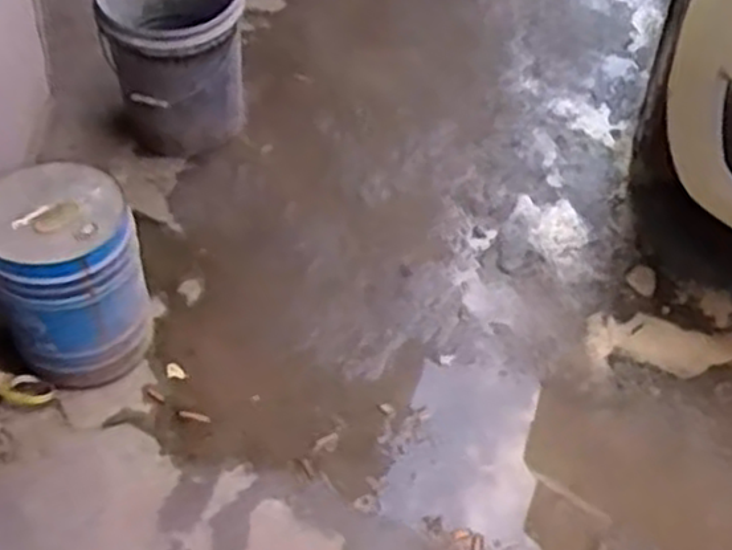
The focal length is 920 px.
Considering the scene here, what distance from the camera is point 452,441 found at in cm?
187.0

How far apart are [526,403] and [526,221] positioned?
21.60 inches

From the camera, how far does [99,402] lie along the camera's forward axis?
188.0 cm

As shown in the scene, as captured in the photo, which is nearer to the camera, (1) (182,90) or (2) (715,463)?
(2) (715,463)

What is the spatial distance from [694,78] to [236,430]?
1.155 metres

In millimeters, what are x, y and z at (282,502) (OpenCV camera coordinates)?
(-159, 435, 1746)

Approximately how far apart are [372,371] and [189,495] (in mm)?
473

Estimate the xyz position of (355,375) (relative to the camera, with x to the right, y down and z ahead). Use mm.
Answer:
(-22, 217, 1975)

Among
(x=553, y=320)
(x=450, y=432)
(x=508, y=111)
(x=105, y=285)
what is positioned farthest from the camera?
(x=508, y=111)

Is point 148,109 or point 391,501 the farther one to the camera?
point 148,109

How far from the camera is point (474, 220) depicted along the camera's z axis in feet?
7.524

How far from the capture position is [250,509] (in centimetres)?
172.0

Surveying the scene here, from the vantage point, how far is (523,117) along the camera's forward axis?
253.0cm

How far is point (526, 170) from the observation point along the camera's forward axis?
7.927 ft

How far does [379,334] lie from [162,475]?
0.560 m

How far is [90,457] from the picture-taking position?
1807mm

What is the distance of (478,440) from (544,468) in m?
0.172

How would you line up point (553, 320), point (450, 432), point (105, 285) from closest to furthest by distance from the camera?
point (105, 285), point (450, 432), point (553, 320)

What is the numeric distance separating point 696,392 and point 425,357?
596mm

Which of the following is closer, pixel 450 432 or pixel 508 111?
pixel 450 432

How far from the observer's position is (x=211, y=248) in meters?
2.182

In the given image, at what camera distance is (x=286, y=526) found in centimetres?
169.4

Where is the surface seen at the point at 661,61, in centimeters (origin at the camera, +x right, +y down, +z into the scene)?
(72.3, -52.1, 227.2)
